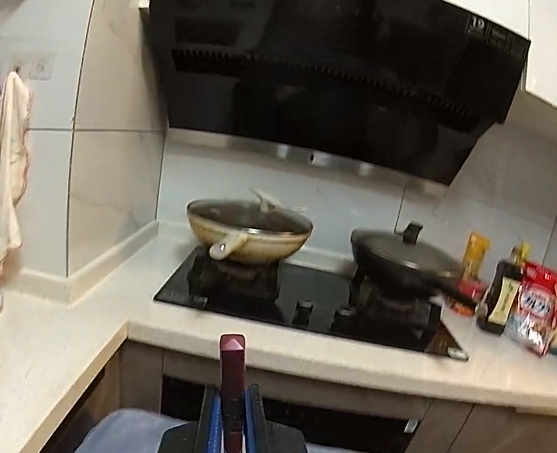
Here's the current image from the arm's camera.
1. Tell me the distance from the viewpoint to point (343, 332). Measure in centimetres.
It's 83.8 centimetres away.
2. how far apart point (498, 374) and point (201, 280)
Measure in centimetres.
Roughly 78.0 centimetres in a straight line.
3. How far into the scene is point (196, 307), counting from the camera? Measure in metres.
It's 0.813 metres away.
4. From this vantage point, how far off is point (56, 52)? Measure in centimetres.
Depth: 60.1 centimetres.
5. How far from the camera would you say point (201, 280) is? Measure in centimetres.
It's about 92.4 centimetres away.
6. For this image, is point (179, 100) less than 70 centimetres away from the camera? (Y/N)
N.
